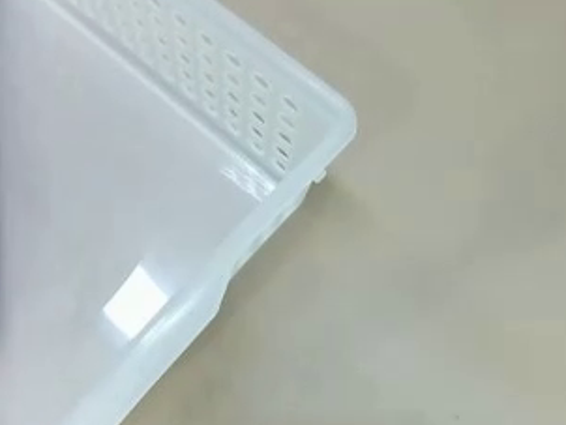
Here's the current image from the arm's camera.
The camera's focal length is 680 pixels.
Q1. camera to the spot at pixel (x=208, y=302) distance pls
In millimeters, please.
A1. I'd say 198 millimeters.

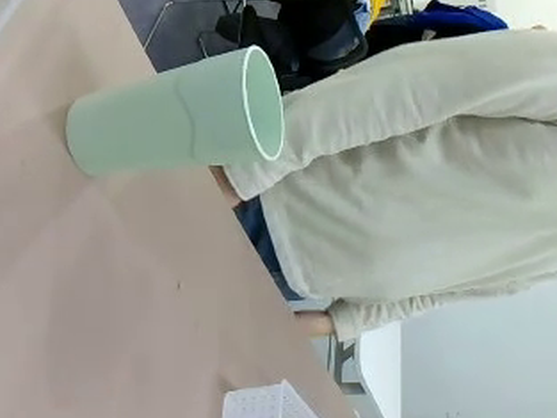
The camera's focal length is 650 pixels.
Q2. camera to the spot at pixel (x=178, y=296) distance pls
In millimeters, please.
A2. I'd say 650 millimeters.

